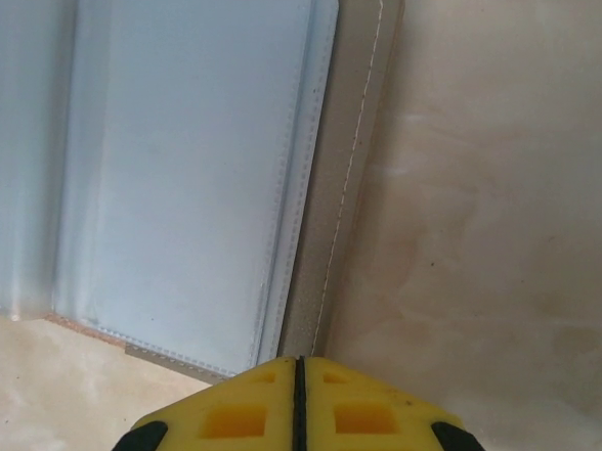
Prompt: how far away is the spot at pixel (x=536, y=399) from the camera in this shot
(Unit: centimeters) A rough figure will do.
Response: Roughly 9 centimeters from the viewpoint.

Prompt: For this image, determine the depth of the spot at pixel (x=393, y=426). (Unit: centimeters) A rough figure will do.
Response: Estimated at 7 centimeters.

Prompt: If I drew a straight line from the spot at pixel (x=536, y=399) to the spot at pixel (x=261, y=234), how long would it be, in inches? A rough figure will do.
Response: It comes to 3 inches.

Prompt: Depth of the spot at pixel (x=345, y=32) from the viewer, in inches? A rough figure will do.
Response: Around 4 inches.

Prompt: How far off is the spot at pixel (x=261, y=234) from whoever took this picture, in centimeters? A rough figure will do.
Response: It's about 10 centimeters away.

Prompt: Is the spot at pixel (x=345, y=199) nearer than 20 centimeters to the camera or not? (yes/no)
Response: Yes.

